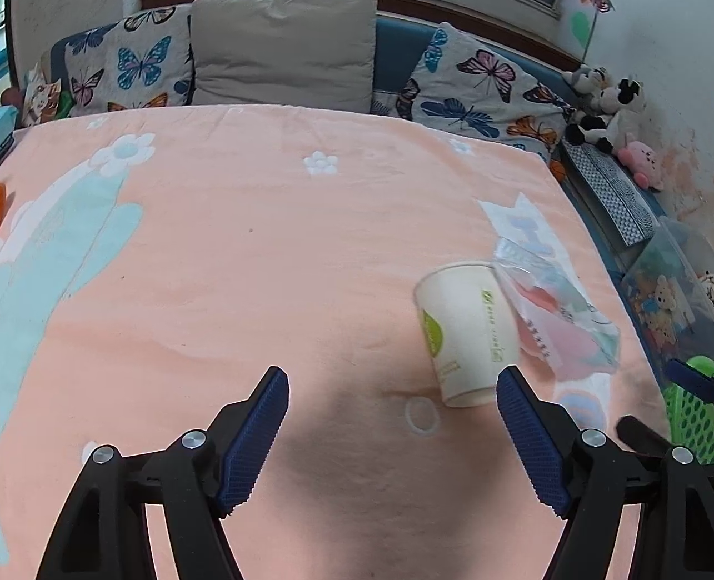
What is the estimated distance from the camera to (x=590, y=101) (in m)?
0.949

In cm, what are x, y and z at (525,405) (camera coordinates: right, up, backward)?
(4.9, -3.5, -8.8)

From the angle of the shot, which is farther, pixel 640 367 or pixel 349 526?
pixel 640 367

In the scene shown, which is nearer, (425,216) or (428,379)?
(428,379)

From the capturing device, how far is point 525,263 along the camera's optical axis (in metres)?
0.204

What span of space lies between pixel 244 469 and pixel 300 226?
9.70 inches

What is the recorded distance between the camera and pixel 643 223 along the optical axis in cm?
74.3

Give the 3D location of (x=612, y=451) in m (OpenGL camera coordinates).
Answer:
(0.062, -0.041, -0.060)

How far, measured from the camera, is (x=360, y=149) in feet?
1.274

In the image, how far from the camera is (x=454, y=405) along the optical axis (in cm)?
21.6

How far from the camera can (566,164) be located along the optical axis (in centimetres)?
106.1

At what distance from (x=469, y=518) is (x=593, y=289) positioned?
0.283 meters

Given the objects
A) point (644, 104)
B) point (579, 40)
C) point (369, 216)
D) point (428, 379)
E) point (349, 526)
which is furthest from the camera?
point (579, 40)

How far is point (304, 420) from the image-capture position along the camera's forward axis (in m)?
0.203

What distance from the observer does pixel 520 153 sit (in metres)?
0.460

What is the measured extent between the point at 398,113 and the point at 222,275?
3.214 ft

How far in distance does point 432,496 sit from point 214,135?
1.417ft

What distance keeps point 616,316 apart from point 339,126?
413 mm

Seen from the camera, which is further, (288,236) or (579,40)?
(579,40)

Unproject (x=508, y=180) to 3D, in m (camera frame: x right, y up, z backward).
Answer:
(0.202, 0.148, -0.413)

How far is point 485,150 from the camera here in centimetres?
44.8

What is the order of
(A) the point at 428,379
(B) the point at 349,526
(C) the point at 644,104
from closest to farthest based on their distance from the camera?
(B) the point at 349,526, (A) the point at 428,379, (C) the point at 644,104

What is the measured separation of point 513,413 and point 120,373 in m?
0.241
